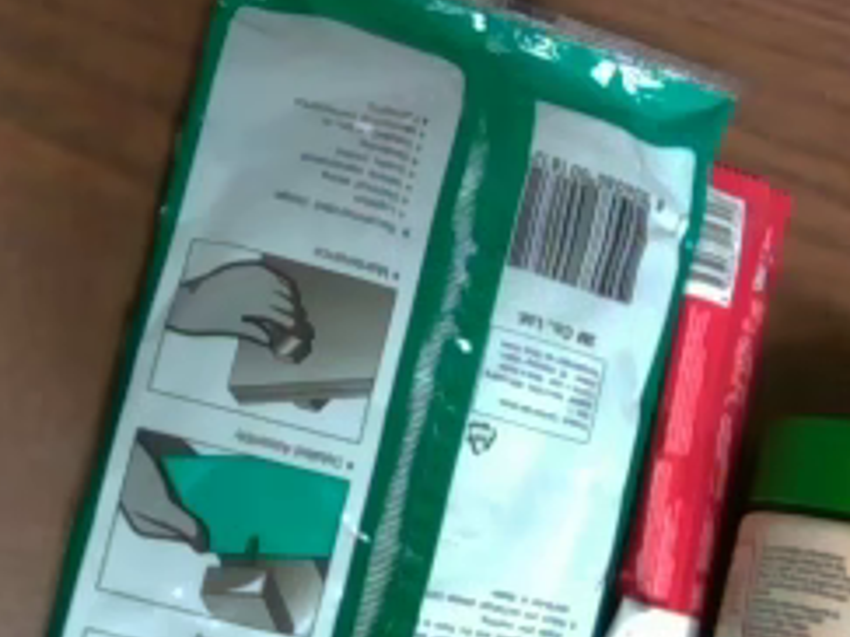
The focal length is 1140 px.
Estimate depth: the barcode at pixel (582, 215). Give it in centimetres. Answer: About 29.0 centimetres from the camera.
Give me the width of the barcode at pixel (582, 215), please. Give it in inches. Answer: I'd estimate 1.3 inches.
